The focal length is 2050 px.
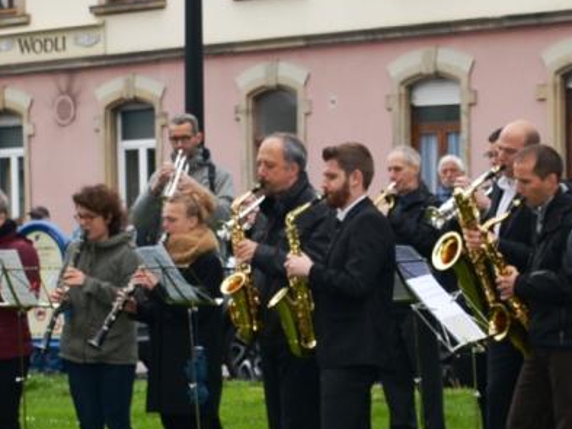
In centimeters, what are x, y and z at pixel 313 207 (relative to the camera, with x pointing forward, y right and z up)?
(991, 13, 3)

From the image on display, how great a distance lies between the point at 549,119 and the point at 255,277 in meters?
18.8

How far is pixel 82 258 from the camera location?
11658 mm

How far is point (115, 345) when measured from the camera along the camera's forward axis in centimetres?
1152

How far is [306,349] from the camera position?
1006 cm

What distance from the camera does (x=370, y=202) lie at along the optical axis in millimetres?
9539

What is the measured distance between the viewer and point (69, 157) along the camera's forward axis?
1389 inches

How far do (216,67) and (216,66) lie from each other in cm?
2

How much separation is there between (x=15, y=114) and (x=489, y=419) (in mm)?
25728

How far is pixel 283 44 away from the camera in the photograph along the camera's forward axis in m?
32.2

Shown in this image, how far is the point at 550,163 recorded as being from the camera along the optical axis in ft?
32.8

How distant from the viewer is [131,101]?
113 ft

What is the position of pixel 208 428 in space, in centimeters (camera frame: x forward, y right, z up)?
(1317, -49, -137)

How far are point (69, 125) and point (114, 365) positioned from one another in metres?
24.0

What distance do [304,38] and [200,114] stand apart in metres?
15.5

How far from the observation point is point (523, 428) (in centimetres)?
1070

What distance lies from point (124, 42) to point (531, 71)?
795 centimetres

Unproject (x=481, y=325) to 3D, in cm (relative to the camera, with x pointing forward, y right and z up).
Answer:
(960, 91, -52)
